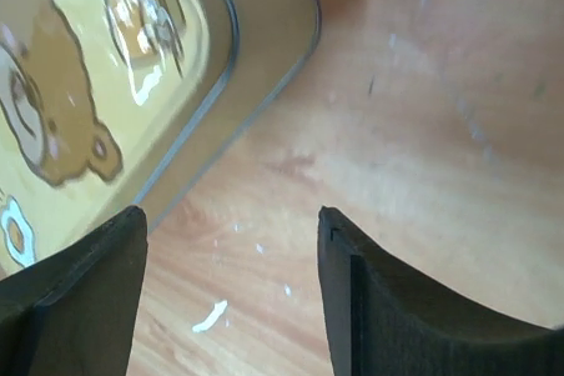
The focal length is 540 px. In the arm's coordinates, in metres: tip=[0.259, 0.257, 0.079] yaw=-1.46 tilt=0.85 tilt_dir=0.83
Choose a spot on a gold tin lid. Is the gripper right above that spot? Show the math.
Gold tin lid: at (49, 19)
Spot straight below the gripper: (342, 166)
Offset right in the picture ~ -0.080 m
Offset up in the picture ~ 0.052 m
Picture right, in the arm's axes = (cos(yaw), sin(yaw)) = (cos(-1.46), sin(-1.46)) = (0.111, -0.994)
Picture up, in the arm's axes = (-sin(yaw), cos(yaw)) = (0.994, 0.111)
Move = offset right * picture right + offset up * picture up = -0.080 * (0.111, -0.994) + 0.052 * (0.994, 0.111) = (0.043, 0.085) m
Goal = tip + move = (0.259, 0.257) + (0.043, 0.085) = (0.302, 0.342) m
Distance to move = sqrt(0.043**2 + 0.085**2) = 0.095 m
Lined up (within 0.02 m)? 0.095 >= 0.02, so no
